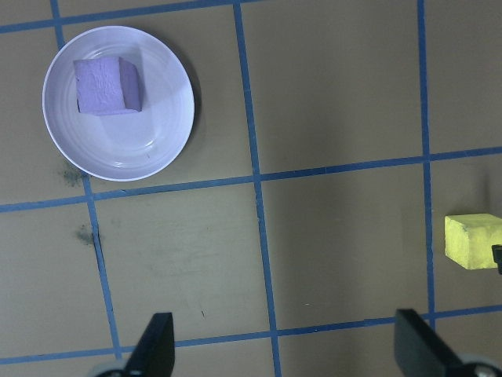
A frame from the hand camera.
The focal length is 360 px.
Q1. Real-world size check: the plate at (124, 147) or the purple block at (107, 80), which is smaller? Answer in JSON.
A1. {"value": "purple block"}

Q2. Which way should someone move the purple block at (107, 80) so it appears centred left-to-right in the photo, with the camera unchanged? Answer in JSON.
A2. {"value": "right"}

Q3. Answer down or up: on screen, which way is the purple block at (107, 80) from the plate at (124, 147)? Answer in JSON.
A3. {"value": "up"}

